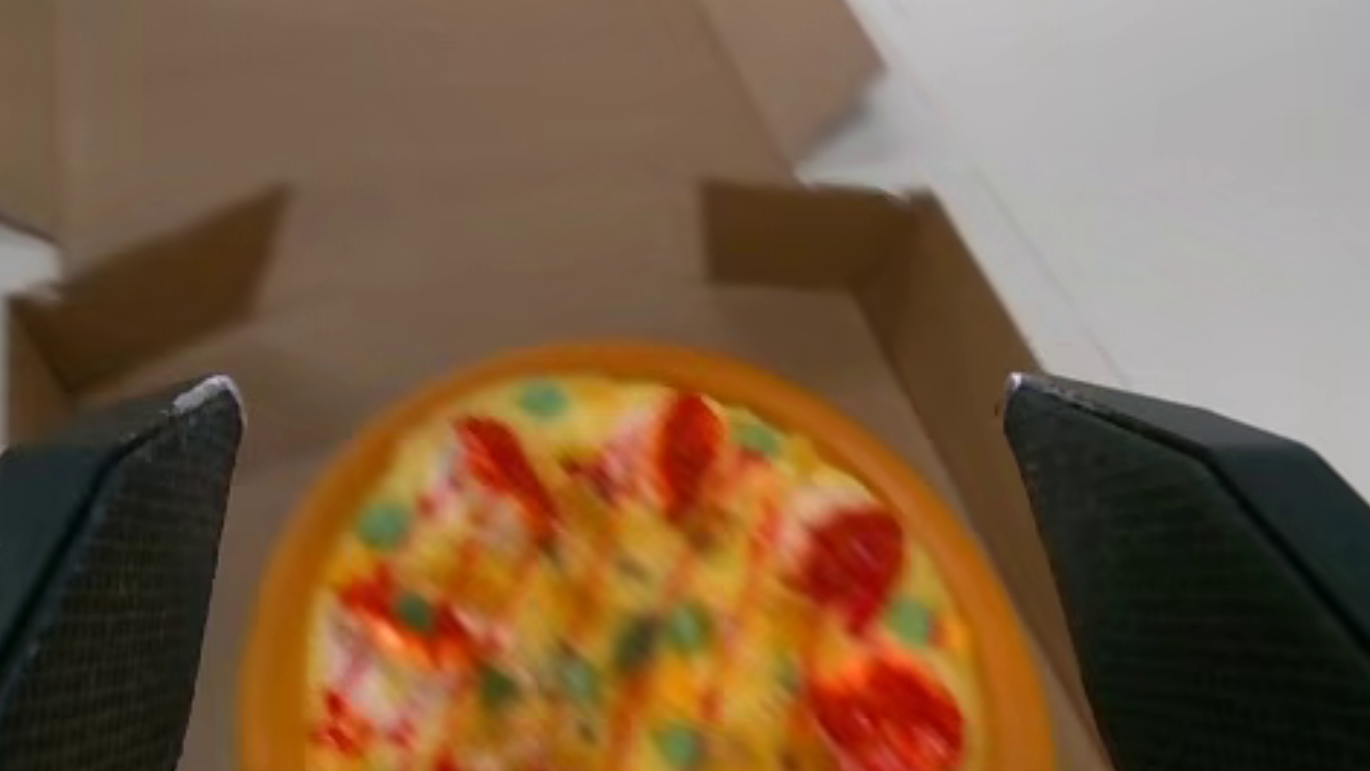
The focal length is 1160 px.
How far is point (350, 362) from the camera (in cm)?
28.7
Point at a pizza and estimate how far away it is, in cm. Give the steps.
Pixel: (644, 708)
Edge pixels: (303, 683), (975, 683)
Apparent size = 975 - 303 = 672 px
Real size ≈ 13.2 cm
Depth = focal length · real size / apparent size = 1160 · 13.2 / 672 = 22.8 cm
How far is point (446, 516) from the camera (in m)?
0.242
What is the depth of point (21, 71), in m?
0.323
